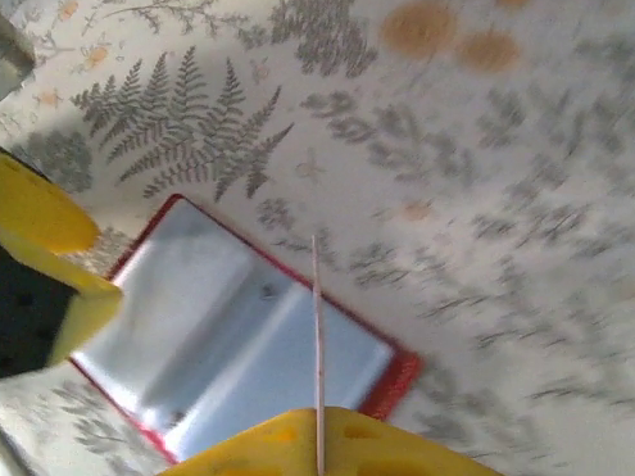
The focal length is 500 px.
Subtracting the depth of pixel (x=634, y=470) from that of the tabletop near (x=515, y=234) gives 1.7 in.
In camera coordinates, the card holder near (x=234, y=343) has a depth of 9.2 in.
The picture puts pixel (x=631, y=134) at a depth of 9.2 in.
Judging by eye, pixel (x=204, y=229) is 10.0 in from the camera.
